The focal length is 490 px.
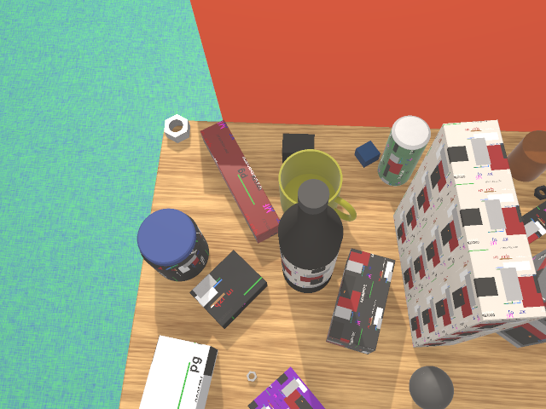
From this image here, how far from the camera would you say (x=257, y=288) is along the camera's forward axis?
27.86 inches

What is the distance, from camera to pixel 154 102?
1.720 metres

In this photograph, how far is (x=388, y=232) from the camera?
2.486 ft

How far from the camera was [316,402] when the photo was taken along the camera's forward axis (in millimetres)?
650

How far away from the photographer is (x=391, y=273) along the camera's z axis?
0.658m

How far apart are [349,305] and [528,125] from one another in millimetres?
1033

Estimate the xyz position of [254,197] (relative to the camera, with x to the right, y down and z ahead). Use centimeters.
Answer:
(-2.8, -1.1, 74.9)

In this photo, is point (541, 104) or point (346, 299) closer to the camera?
point (346, 299)

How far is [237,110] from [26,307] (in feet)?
2.857

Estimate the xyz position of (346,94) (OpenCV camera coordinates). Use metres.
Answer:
(0.196, -0.293, 1.301)

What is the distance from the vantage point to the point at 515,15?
100.1cm

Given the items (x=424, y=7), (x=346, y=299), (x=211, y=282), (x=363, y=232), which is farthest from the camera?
(x=424, y=7)

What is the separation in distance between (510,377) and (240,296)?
0.390 m

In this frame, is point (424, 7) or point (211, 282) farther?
point (424, 7)

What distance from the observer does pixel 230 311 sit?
69.8cm

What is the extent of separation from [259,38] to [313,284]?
0.667 m

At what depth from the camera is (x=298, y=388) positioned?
25.87 inches

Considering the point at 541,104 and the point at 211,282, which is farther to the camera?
the point at 541,104

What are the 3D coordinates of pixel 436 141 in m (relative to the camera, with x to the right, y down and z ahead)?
(0.176, -0.068, 0.529)

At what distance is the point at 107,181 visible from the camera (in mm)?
1620

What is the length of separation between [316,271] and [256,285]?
0.139m

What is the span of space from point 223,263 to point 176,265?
0.266 feet

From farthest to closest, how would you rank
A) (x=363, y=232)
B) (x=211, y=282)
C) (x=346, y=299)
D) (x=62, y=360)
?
(x=62, y=360) → (x=363, y=232) → (x=211, y=282) → (x=346, y=299)
